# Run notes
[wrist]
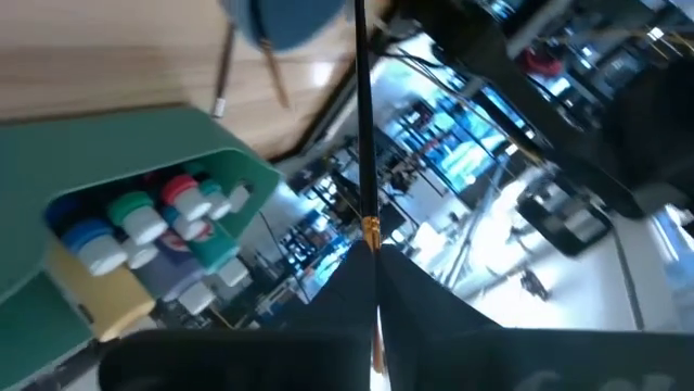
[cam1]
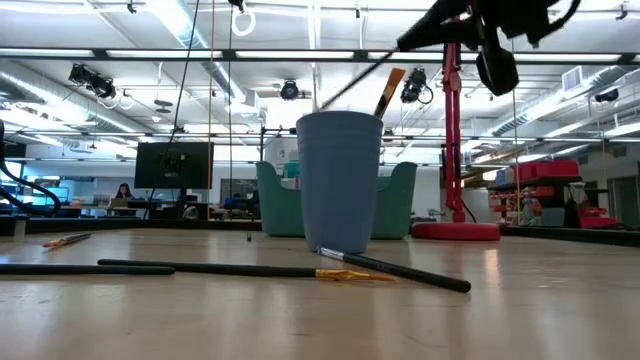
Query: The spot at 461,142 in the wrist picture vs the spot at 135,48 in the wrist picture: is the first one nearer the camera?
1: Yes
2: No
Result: 2
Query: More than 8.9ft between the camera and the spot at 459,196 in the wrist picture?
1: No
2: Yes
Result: 2
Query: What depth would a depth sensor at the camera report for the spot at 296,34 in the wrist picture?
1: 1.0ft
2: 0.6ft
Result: 2
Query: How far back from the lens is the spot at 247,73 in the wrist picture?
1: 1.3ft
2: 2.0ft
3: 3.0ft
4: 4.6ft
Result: 1
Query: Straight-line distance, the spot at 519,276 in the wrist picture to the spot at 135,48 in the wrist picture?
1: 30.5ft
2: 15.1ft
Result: 2
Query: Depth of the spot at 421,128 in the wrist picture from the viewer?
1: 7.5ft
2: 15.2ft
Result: 2
